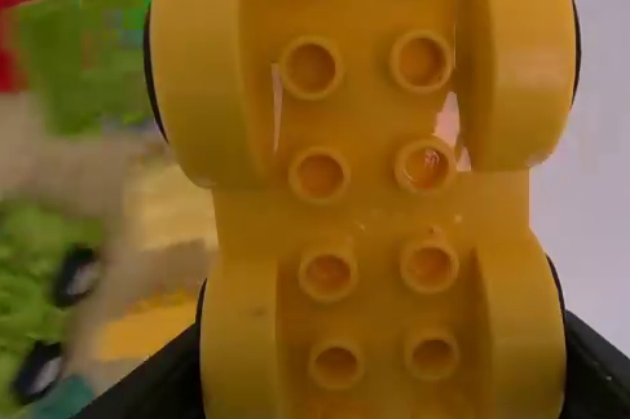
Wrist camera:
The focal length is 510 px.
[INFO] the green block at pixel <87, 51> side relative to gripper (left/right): Left
